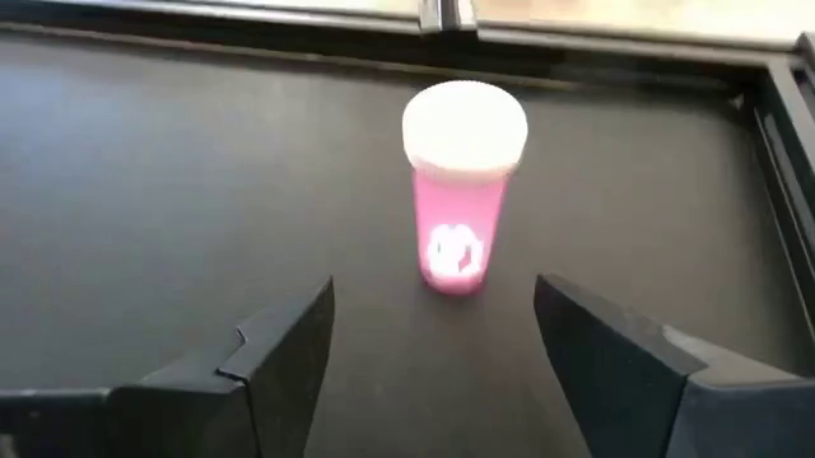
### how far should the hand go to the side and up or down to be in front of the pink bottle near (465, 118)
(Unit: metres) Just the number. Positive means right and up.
(0.003, 0.046)

